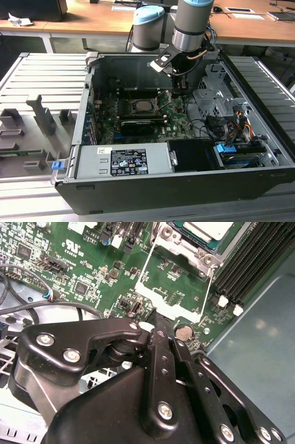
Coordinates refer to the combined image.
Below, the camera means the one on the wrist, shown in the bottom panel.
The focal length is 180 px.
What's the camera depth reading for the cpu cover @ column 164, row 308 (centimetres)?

roughly 19.8cm

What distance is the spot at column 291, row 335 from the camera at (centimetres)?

roughly 14.3cm

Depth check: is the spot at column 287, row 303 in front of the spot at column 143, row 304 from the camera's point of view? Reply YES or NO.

YES

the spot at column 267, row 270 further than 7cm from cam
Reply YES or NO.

YES

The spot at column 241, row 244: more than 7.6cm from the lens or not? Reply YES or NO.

YES

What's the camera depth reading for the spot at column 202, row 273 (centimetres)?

roughly 18.1cm

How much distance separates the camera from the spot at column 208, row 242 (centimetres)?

roughly 16.1cm

